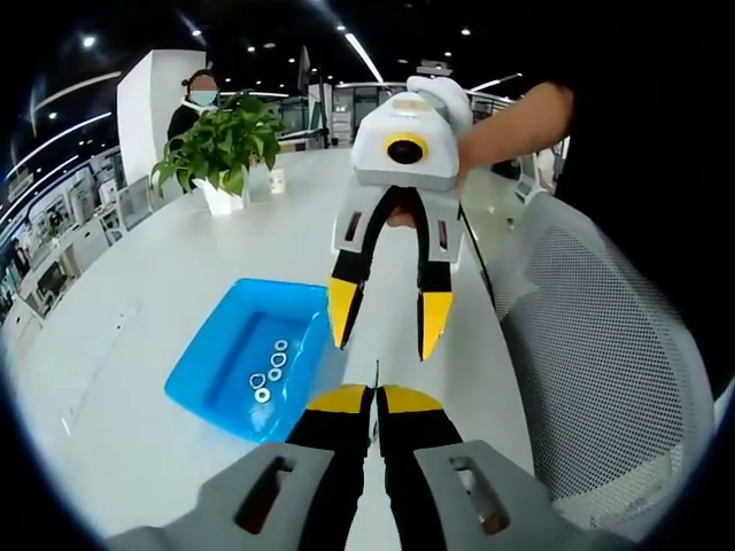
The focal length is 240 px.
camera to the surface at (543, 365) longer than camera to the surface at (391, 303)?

Nope

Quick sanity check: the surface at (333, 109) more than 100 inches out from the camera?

Yep

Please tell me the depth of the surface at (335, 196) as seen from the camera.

The surface at (335, 196) sits about 25.4 inches away.

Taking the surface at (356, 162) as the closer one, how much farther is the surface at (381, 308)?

by 5.5 inches

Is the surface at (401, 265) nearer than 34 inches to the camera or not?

Yep

